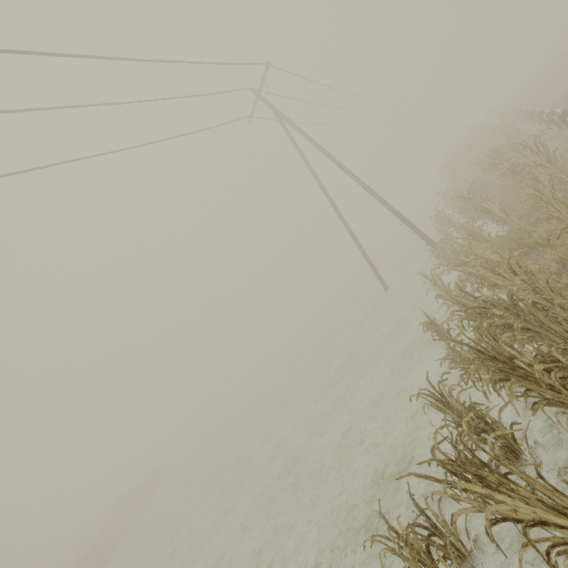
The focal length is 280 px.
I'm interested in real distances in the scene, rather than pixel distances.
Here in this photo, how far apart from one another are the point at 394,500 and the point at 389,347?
6.54 meters

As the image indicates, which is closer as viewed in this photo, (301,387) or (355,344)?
(355,344)

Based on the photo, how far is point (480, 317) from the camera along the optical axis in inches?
200

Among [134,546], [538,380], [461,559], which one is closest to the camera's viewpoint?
[538,380]

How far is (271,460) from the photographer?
13.1 m

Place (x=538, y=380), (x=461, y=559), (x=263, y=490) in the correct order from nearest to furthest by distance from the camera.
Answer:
(x=538, y=380)
(x=461, y=559)
(x=263, y=490)

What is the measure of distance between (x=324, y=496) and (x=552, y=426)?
5.98 meters

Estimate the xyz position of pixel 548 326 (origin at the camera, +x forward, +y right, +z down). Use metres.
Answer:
(4.31, 4.02, 0.64)

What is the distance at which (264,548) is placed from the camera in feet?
27.8

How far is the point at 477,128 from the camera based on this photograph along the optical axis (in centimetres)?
2453

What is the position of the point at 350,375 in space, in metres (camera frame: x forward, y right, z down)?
(13.03, 3.03, 4.21)

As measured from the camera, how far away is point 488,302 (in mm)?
4898

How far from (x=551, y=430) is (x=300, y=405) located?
1210cm

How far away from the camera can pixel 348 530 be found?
643 centimetres

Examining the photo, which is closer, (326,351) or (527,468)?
(527,468)

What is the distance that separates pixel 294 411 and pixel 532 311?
43.5 feet

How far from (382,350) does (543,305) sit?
8.05m

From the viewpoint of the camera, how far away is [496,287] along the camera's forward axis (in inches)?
279

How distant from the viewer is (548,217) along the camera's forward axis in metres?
7.52

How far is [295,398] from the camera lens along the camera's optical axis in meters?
16.8

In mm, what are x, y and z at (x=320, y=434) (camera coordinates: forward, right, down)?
(11047, 1433, 5851)

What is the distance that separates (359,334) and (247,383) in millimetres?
29085

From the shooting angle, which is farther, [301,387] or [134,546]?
[134,546]
